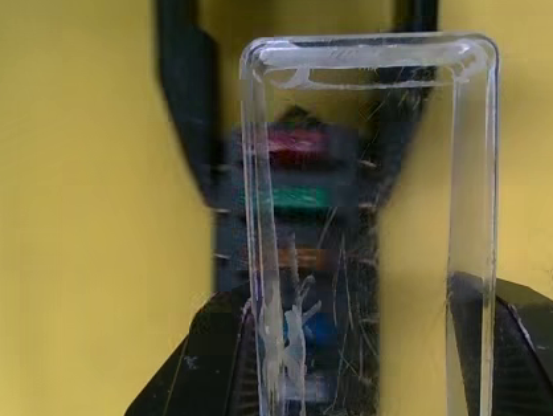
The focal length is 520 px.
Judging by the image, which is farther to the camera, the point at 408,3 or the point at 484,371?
the point at 408,3

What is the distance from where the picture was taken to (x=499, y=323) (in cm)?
7.5

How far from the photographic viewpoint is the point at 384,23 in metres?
0.18

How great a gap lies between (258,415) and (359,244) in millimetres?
50

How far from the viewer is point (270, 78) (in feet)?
0.33

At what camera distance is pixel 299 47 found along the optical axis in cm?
9.0

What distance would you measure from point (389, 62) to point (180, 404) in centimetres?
6.8

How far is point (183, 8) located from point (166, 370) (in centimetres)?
12.0

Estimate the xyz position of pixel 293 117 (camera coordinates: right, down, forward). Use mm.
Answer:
(4, -21, 123)

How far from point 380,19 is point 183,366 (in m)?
0.14

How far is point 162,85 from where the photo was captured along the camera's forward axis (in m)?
0.16

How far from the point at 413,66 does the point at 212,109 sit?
0.241 ft

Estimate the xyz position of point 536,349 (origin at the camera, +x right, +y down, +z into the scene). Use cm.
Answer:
(3.5, 1.9, 6.6)

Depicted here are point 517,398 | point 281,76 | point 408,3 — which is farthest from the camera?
point 408,3

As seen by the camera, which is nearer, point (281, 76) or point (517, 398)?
point (517, 398)

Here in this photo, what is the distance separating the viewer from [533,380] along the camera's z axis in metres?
0.06

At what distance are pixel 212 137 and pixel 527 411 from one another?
0.11 meters

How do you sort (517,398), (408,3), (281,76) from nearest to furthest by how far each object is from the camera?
(517,398) → (281,76) → (408,3)

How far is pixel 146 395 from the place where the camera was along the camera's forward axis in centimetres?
6.7

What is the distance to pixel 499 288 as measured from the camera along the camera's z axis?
7.9cm

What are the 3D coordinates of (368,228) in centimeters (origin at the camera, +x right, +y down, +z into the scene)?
(2.1, 0.5, 11.9)

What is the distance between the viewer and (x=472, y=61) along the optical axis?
97 mm

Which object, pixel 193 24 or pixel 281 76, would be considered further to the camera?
pixel 193 24
